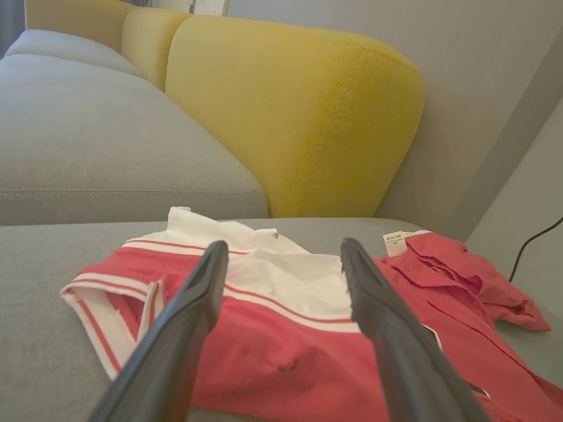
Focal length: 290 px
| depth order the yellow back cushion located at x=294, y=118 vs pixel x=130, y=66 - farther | pixel x=130, y=66 |
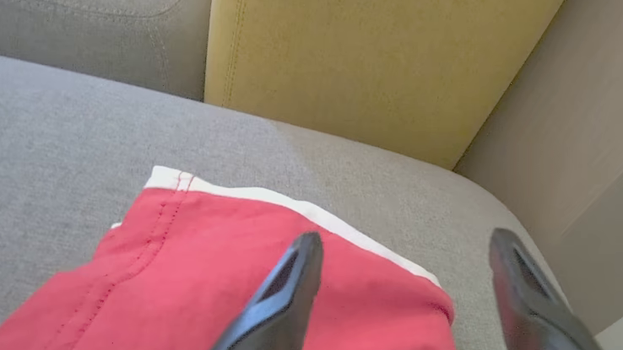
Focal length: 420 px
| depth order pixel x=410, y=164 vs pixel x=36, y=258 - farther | pixel x=410, y=164 |
